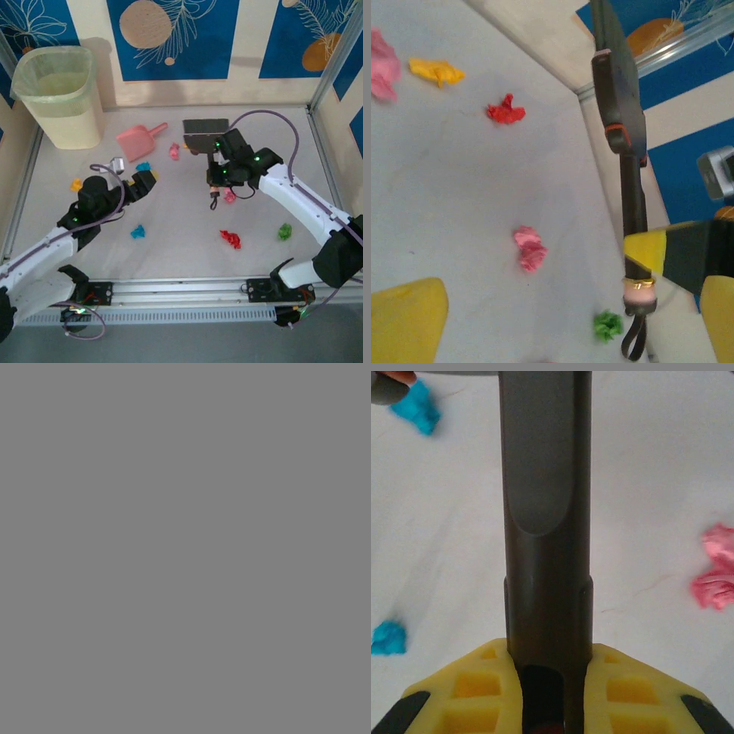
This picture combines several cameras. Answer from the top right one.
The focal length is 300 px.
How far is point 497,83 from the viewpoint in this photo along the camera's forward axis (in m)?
0.51

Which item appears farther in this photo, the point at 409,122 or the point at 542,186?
the point at 542,186

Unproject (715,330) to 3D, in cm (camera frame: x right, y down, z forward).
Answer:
(4.5, 4.1, 7.9)

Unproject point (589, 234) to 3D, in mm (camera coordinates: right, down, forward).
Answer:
(76, 111, 615)

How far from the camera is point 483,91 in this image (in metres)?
0.47

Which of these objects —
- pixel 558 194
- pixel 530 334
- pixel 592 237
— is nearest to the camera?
pixel 530 334

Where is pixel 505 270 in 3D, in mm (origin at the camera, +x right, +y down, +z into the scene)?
(-59, 112, 377)

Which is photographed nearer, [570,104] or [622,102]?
[622,102]

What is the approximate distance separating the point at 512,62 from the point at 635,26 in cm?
32.5

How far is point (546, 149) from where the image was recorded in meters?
0.58

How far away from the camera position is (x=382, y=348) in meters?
0.06

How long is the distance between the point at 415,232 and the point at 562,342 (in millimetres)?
266

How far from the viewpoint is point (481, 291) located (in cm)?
33.4

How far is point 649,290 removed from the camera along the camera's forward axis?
0.804 ft

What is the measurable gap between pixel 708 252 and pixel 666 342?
60.3 cm

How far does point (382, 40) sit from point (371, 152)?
12.5cm

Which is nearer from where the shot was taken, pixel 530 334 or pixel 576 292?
pixel 530 334

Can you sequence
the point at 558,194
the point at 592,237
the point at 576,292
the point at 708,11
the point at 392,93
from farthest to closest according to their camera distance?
the point at 708,11 → the point at 592,237 → the point at 558,194 → the point at 576,292 → the point at 392,93

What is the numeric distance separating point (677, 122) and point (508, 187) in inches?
20.69

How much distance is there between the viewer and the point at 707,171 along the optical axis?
0.852ft

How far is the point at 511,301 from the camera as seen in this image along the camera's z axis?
1.202 ft

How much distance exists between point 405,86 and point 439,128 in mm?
58

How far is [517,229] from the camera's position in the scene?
0.42 meters
